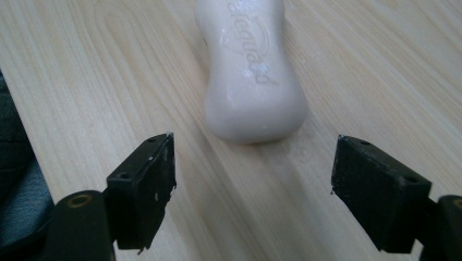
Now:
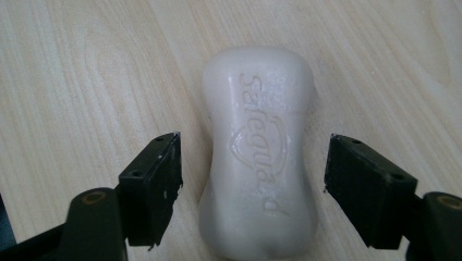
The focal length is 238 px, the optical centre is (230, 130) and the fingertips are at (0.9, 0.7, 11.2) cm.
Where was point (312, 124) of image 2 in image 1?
[291, 49]
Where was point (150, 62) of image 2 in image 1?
[150, 17]
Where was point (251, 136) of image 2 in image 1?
[238, 32]
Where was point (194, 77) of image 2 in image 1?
[189, 26]
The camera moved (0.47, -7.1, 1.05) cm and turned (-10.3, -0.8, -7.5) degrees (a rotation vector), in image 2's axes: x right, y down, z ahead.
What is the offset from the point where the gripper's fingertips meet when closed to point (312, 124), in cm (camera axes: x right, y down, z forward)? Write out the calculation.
Same point in image 1: (291, 49)
Lens distortion: small
With the camera's turn undone = (291, 49) rotated by (10.3, 0.8, 7.5) degrees = (313, 7)
Shift in y = 7 - 124 = -117 px
Pixels from centre = 7 - 130 = -123 px
Depth = (focal length * move down - pixels from centre * move ahead) / shift = (238 * (-7.1) - (-123) * 1.05) / (-117) = (-1689.8 - (-129.15)) / (-117) = -1560.65 / (-117) = 13.3 cm
Right of the camera = (x - centre x) * depth / focal length = (312 - 230) * 13.3 / 238 = 4.6 cm
Down from the camera = (y - centre y) * depth / focal length = (124 - 130) * 13.3 / 238 = -0.3 cm
From the fingertips = (right, down, depth) - fingertips = (4.6, -0.3, 13.3) - (0.9, 0.7, 11.2) = (3.7, -1.0, 2.1) cm
Between the fingers? no
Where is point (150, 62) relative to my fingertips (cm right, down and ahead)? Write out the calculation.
Same point in image 1: (150, 17)
Lens distortion: small
With the camera's turn undone = (150, 17) rotated by (10.3, 0.8, 7.5) degrees = (165, -51)
Shift in y = -51 - 62 = -113 px
Pixels from centre = -51 - 130 = -181 px
Depth = (focal length * move down - pixels from centre * move ahead) / shift = (238 * (-7.1) - (-181) * 1.05) / (-113) = (-1689.8 - (-190.05)) / (-113) = -1499.75 / (-113) = 13.3 cm
Right of the camera = (x - centre x) * depth / focal length = (150 - 230) * 13.3 / 238 = -4.5 cm
Down from the camera = (y - centre y) * depth / focal length = (62 - 130) * 13.3 / 238 = -3.8 cm
From the fingertips = (right, down, depth) - fingertips = (-4.5, -3.8, 13.3) - (0.9, 0.7, 11.2) = (-5.4, -4.5, 2.1) cm
Between the fingers? no
